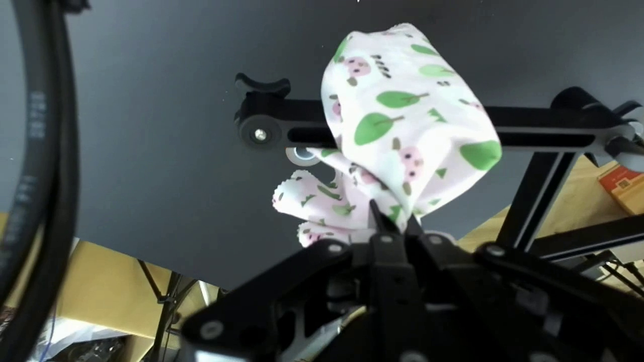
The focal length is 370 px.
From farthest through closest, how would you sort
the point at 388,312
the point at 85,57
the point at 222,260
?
1. the point at 222,260
2. the point at 85,57
3. the point at 388,312

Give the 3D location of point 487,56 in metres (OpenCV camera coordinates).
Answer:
(0.197, -0.153, 0.445)

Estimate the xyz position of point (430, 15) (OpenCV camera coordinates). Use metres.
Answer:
(0.117, -0.183, 0.405)

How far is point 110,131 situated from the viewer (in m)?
0.45

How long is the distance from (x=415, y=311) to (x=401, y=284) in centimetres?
1.1

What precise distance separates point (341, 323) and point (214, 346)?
5.4 centimetres

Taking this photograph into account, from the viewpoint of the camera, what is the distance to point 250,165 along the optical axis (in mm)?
505

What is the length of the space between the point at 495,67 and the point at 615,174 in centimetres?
172.7

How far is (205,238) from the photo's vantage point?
587mm

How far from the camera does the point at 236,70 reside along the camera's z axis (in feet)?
1.37

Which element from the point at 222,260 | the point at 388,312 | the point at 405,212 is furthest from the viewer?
the point at 222,260

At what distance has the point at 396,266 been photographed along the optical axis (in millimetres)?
105

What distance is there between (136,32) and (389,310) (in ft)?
1.33

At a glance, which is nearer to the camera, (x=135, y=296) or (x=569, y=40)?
(x=569, y=40)

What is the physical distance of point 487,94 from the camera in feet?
1.58

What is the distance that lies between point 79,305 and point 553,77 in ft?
4.42

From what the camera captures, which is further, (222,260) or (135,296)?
(135,296)

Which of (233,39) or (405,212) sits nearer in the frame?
(405,212)

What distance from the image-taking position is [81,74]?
40.0 cm

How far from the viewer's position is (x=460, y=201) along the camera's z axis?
604 millimetres

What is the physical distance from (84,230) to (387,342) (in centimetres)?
59.8

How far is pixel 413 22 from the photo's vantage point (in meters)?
0.41

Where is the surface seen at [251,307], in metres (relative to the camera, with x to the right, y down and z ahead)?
(-0.018, 0.031, 0.092)
